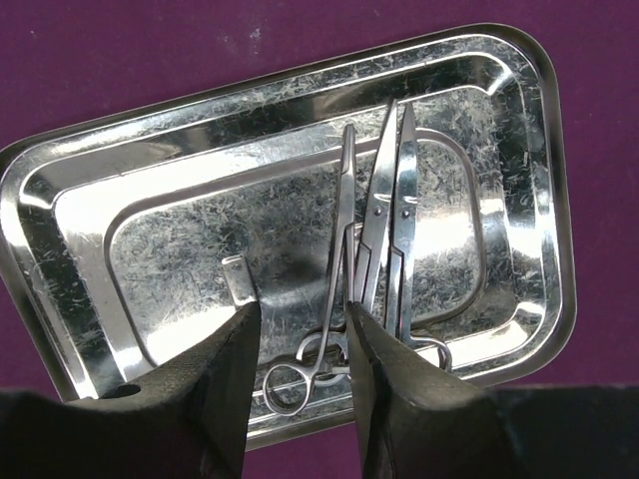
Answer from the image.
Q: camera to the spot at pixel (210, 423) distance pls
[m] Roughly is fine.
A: 0.08 m
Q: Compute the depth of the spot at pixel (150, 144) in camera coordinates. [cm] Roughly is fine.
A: 16 cm
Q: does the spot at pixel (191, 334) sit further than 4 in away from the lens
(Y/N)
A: Y
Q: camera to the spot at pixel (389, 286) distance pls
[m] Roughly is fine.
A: 0.19 m
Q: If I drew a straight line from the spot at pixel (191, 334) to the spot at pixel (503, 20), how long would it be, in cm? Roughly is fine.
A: 20 cm
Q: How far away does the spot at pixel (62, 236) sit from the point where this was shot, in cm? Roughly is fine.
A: 17 cm
